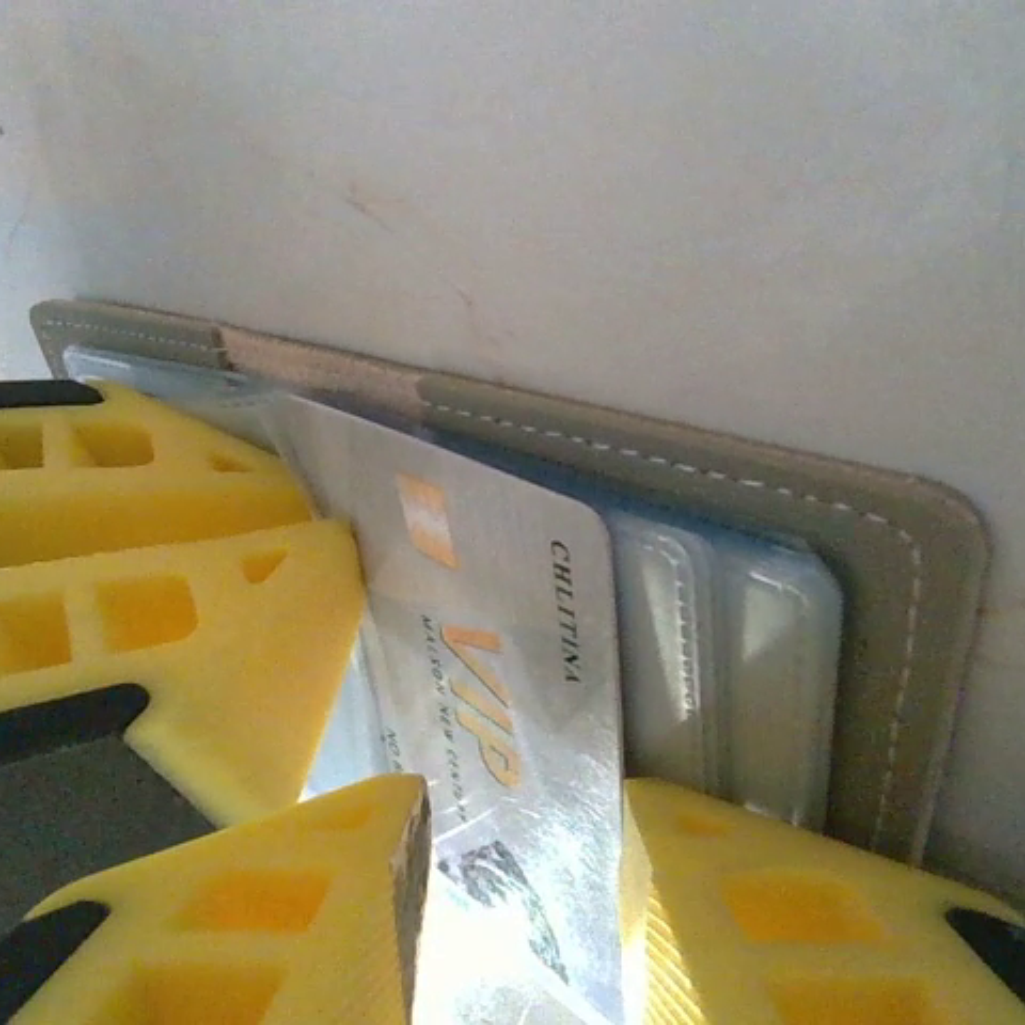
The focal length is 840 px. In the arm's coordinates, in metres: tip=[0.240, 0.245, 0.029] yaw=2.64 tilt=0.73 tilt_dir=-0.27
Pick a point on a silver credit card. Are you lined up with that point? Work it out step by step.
Silver credit card: at (492, 620)
Where the gripper would land if lowered vertically: (581, 752)
Gap right in the image ≈ -0.016 m
Gap up in the image ≈ 0.012 m
Image right, in the arm's axes = (cos(yaw), sin(yaw)) = (cos(2.64), sin(2.64)) = (-0.877, 0.481)
Image up, in the arm's axes = (-sin(yaw), cos(yaw)) = (-0.481, -0.877)
Move = gap right · image right + gap up · image up = -0.016 · (-0.877, 0.481) + 0.012 · (-0.481, -0.877) = (0.008, -0.018) m
New position = tip + move = (0.240, 0.245) + (0.008, -0.018) = (0.248, 0.227) m
Distance to move = √(0.008² + (-0.018)²) = 0.01970 m
Lined up (within 0.02 m)? 0.01970 < 0.02, so yes
